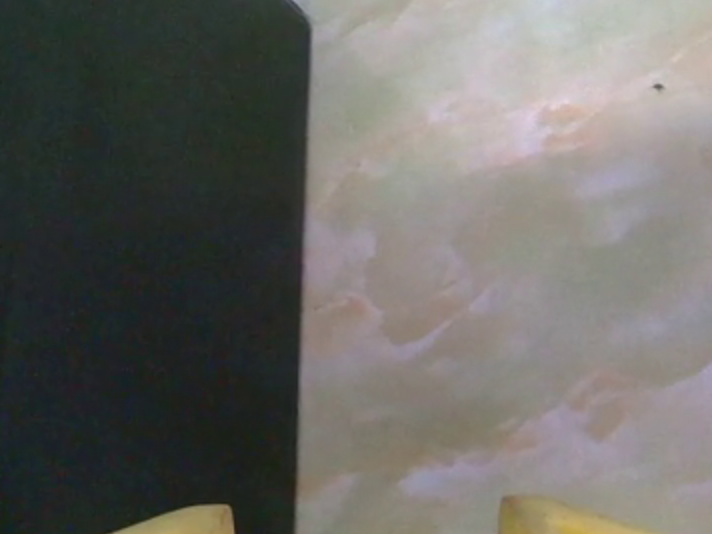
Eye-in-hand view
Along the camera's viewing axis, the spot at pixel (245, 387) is 5.6 inches out.
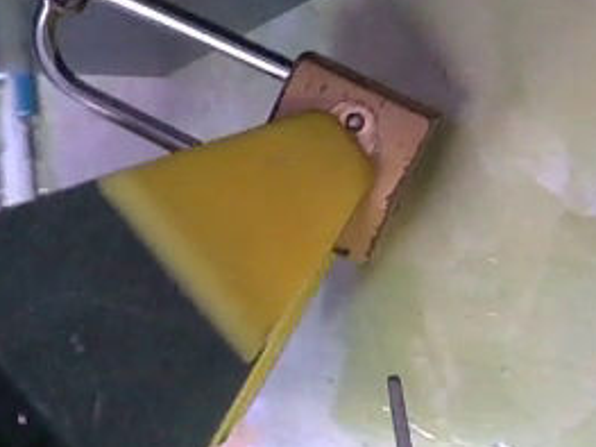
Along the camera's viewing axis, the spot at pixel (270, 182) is 5.5 inches out.
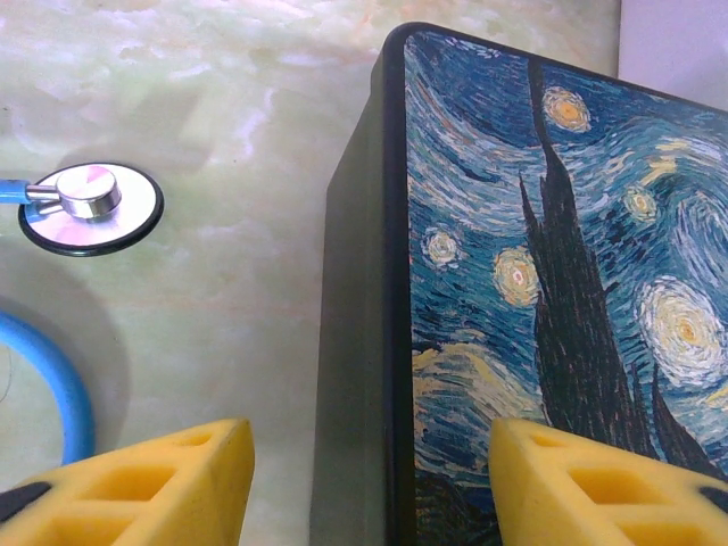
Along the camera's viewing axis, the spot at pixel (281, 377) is 6.6 inches out.
